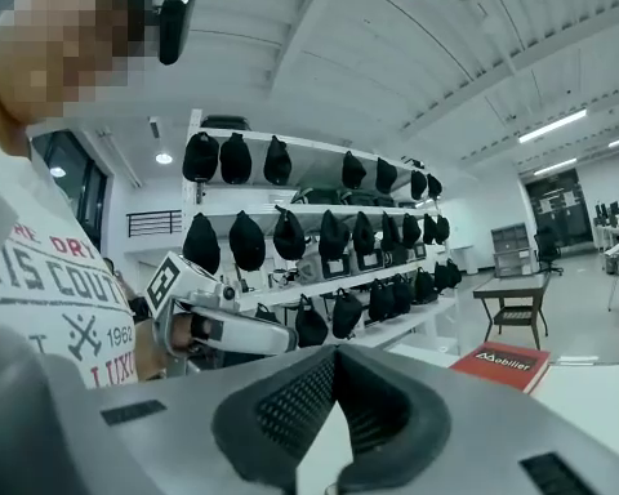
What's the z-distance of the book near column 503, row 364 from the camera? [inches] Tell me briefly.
The book near column 503, row 364 is at a depth of 9.4 in.

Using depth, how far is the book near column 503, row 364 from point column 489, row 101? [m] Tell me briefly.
From the book near column 503, row 364 to point column 489, row 101 it is 3.213 m.

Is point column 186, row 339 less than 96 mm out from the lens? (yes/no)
No.

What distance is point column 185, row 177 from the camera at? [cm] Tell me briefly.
The range from the camera to point column 185, row 177 is 78.5 cm.

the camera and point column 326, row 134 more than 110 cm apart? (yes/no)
Yes.

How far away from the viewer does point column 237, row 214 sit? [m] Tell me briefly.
From the viewpoint of this photo, point column 237, row 214 is 0.844 m away.

